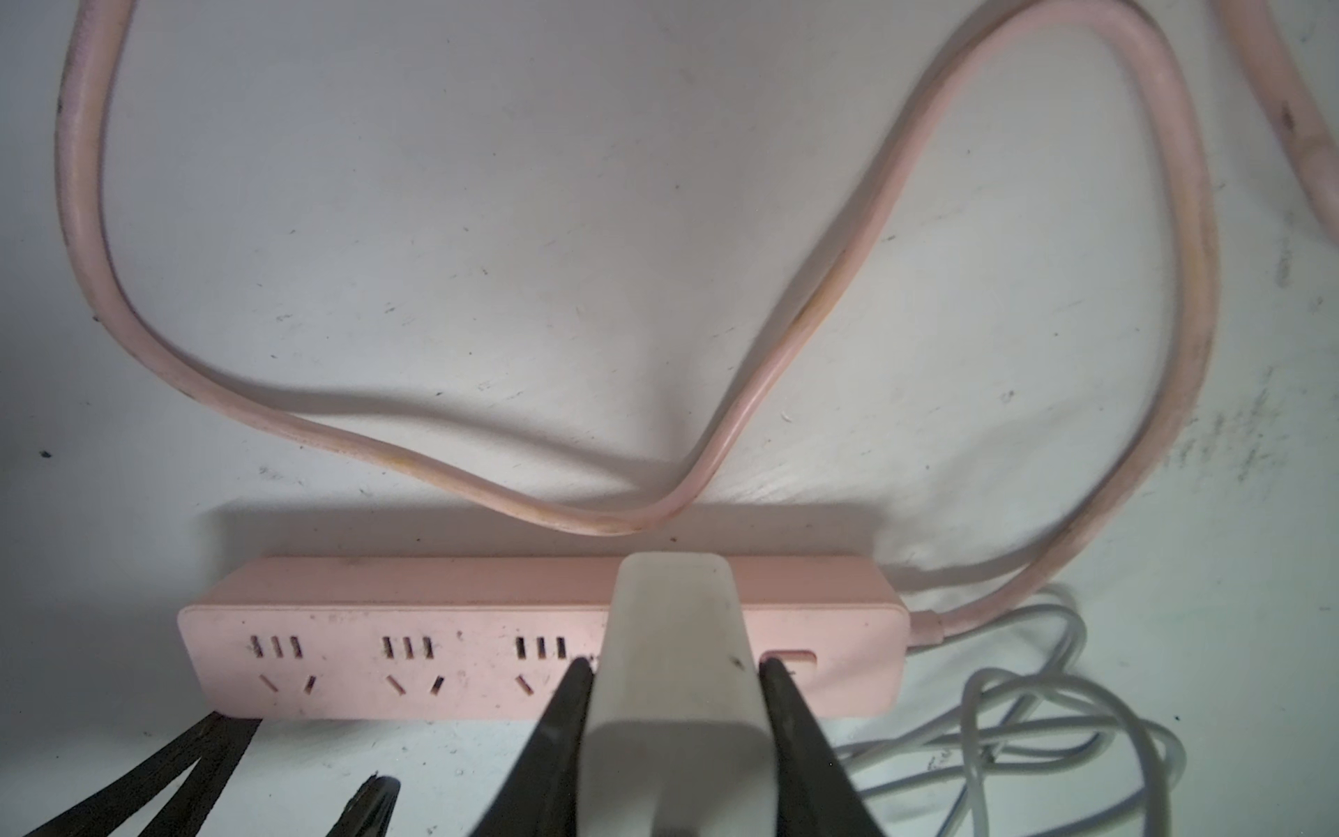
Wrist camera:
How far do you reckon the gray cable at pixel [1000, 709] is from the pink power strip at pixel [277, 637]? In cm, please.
26.6 centimetres

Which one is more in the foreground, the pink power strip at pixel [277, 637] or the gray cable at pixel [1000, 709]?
The pink power strip

